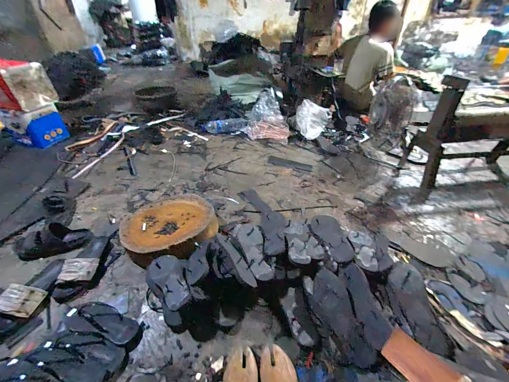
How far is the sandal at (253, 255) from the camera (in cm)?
80.6
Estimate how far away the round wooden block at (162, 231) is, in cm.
95.9
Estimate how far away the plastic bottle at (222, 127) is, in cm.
179.4
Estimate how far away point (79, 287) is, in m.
0.837
